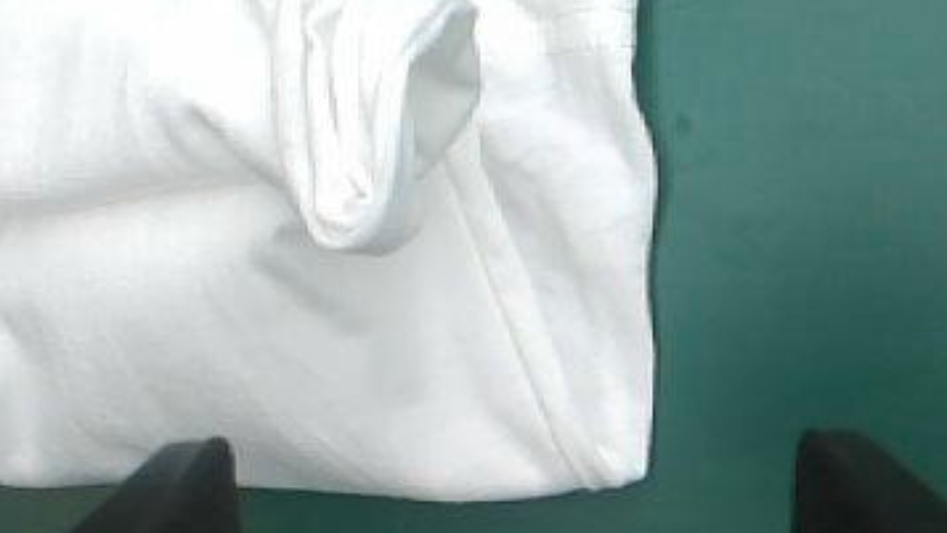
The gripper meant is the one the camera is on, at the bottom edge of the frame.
1. Could you tell me how far to the left or right the cloth @ <59, 205> is from the fingers? In centimeters, please.
9.5 cm left
